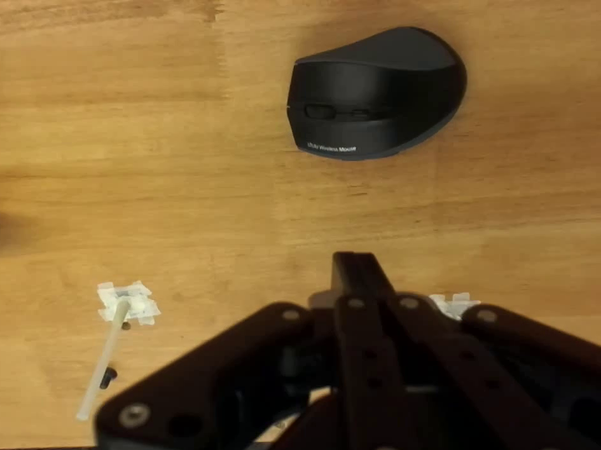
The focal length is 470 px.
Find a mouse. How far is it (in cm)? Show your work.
Position in the image: (376, 91)
Edge pixels: (290, 125), (464, 68)
Size in pixels = √((464 − 290)² + (125 − 68)²) = 183 px
Actual size ≈ 10.1 cm
Distance from the camera = focal length × actual size ÷ size in pixels = 470 × 10.1 ÷ 183 = 25.9 cm
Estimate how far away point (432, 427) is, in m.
0.085
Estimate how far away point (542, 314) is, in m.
0.366
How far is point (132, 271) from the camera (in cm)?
35.7
